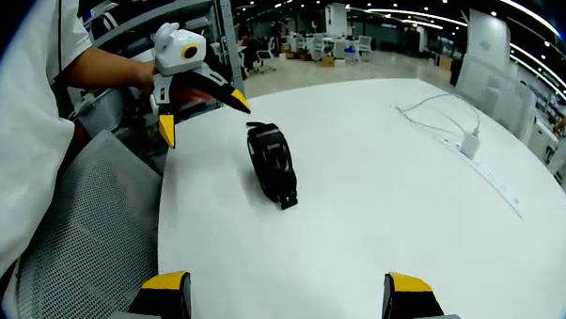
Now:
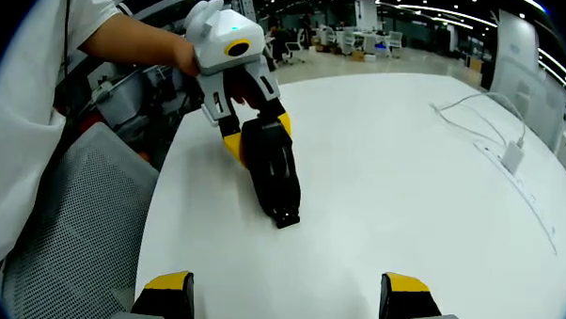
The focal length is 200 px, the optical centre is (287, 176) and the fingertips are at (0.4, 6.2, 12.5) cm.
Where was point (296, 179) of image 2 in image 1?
[293, 172]
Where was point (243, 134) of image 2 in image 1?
[249, 137]
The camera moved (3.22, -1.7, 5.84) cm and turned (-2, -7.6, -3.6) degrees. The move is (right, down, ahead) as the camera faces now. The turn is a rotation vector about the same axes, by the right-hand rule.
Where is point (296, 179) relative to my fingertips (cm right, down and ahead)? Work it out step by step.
In image 1: (293, 172)
Lens distortion: small
Corrected for the turn = (293, 172) rotated by (2, 7.6, 3.6) degrees = (320, 166)
Shift in x = 320 - 296 = 24 px
Pixels from centre = 320 - 287 = 33 px
Depth = (focal length * move right - pixels from centre * move ahead) / shift = (200 * 3.22 - 33 * 5.84) / 24 = (644 - 192.72) / 24 = 451.28 / 24 = 18.8 cm
Right of the camera = (x - centre x) * depth / focal length = (296 - 287) * 18.8 / 200 = 0.8 cm
Down from the camera = (y - centre y) * depth / focal length = (179 - 176) * 18.8 / 200 = 0.3 cm
From the fingertips = (right, down, depth) - fingertips = (0.8, 0.3, 18.8) - (0.4, 6.2, 12.5) = (0.4, -5.9, 6.3) cm
If I closed now, would that point be between the fingertips? no
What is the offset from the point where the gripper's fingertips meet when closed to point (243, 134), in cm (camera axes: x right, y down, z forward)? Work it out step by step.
In image 1: (249, 137)
Lens distortion: small
Corrected for the turn = (249, 137) rotated by (2, 7.6, 3.6) degrees = (278, 129)
Shift in x = 278 - 243 = 35 px
Pixels from centre = 278 - 287 = -9 px
Depth = (focal length * move right - pixels from centre * move ahead) / shift = (200 * 3.22 - (-9) * 5.84) / 35 = (644 - (-52.56)) / 35 = 696.56 / 35 = 19.9 cm
Right of the camera = (x - centre x) * depth / focal length = (243 - 287) * 19.9 / 200 = -4.4 cm
Down from the camera = (y - centre y) * depth / focal length = (134 - 176) * 19.9 / 200 = -4.2 cm
From the fingertips = (right, down, depth) - fingertips = (-4.4, -4.2, 19.9) - (0.4, 6.2, 12.5) = (-4.8, -10.4, 7.4) cm
If I closed now, would that point be between the fingertips? no
